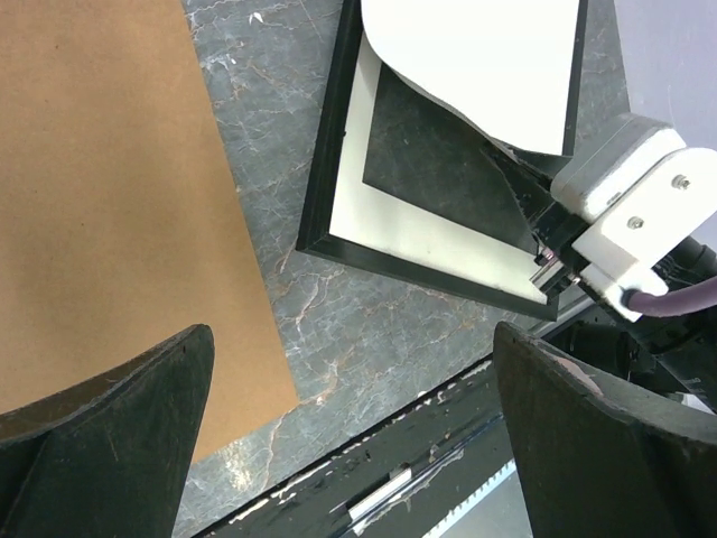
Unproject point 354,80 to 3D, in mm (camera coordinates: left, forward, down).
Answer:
(3, 391, -153)

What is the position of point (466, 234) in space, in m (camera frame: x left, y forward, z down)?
(-0.106, 0.476, -0.033)

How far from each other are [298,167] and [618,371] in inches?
15.87

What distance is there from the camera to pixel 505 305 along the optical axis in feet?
1.68

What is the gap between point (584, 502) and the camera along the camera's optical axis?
88 mm

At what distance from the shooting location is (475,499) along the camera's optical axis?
477 mm

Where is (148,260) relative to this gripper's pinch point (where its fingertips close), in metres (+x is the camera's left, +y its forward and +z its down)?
(0.128, 0.151, -0.024)

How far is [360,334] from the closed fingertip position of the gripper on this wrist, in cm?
25.2

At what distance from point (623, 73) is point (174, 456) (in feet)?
2.62

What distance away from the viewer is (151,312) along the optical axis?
30.1 centimetres

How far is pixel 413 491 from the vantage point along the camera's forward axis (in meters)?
0.43

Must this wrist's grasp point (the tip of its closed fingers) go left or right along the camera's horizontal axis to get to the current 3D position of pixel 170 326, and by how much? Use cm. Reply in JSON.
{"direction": "left", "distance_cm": 11.7}

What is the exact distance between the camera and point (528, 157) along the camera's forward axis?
296 millimetres

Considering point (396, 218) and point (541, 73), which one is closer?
point (396, 218)

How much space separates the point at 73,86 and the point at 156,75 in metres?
0.05

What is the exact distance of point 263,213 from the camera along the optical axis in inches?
13.76

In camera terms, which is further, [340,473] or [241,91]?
[340,473]

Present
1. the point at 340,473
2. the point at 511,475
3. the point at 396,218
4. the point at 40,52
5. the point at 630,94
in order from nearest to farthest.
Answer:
the point at 40,52
the point at 340,473
the point at 396,218
the point at 511,475
the point at 630,94

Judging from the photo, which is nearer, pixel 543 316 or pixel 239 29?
pixel 239 29

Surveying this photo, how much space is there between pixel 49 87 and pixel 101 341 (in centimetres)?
14.7

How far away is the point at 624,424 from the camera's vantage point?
7.4 centimetres

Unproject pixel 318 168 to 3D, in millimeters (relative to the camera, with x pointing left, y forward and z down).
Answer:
(30, 366, -76)

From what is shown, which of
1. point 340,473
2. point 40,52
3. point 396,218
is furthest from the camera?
point 396,218

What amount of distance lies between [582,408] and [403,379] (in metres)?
0.35

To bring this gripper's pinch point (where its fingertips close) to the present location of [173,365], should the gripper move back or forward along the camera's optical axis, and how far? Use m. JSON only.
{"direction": "back", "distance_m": 0.035}

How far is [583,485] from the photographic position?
0.09 m
